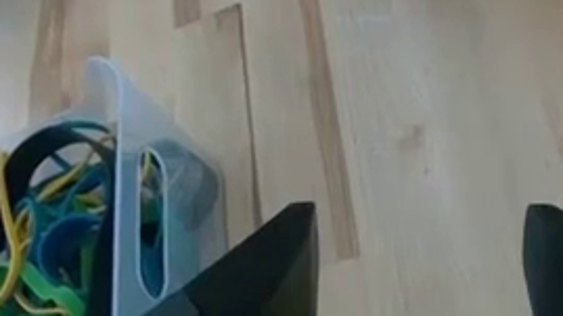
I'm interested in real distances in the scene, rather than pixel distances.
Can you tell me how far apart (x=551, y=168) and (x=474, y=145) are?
0.033 metres

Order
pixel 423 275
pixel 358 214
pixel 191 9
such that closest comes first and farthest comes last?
pixel 423 275
pixel 358 214
pixel 191 9

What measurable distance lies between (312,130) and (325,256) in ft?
0.196

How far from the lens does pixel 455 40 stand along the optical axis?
293 millimetres

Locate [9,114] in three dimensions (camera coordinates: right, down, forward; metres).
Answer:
(-0.160, -0.027, 0.422)

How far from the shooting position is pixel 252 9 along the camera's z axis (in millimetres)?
359

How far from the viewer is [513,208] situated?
0.254 m

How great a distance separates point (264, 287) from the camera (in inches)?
3.04

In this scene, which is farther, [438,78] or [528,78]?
[438,78]

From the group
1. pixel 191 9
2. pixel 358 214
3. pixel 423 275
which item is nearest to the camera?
pixel 423 275

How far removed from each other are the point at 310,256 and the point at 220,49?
275mm

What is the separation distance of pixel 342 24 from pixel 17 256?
17.6cm

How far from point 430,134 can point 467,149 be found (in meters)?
0.018

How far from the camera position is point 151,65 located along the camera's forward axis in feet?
1.245

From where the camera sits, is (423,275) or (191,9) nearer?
(423,275)

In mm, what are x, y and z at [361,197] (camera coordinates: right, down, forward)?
(35, 17, 288)

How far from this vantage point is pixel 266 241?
0.301 feet

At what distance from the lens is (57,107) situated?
15.92 inches

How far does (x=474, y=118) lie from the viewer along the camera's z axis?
10.84 inches

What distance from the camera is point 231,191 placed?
12.69 inches

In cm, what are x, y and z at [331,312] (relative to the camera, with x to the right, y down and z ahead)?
(2.1, 6.2, 27.6)

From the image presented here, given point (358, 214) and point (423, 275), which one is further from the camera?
point (358, 214)

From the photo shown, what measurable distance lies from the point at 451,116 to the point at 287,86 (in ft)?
0.279
